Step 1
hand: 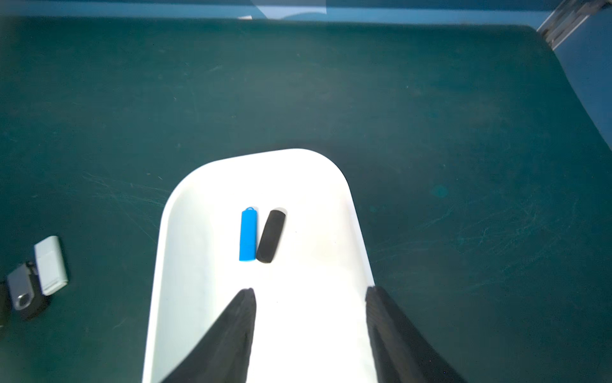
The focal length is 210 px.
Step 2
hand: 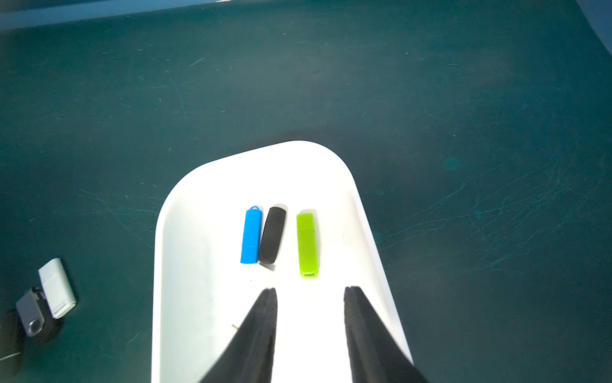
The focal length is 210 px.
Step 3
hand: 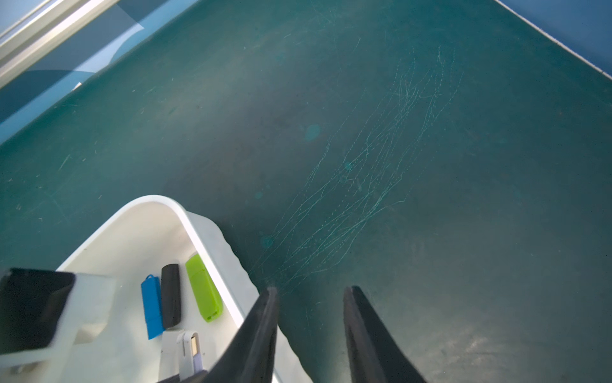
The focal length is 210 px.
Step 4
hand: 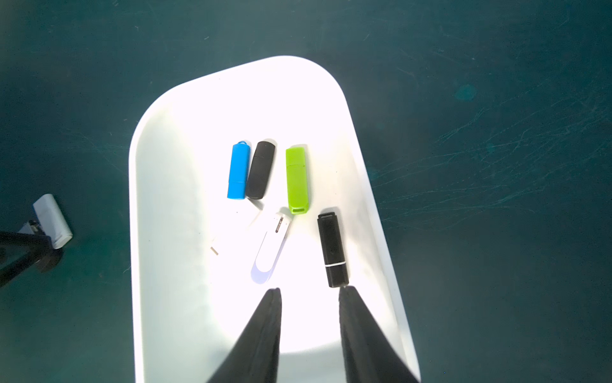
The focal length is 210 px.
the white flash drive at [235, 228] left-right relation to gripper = left
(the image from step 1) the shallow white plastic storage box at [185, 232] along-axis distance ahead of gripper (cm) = 10.3
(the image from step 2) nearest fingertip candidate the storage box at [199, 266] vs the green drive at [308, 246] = green drive
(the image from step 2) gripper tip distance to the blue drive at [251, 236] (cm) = 14.6
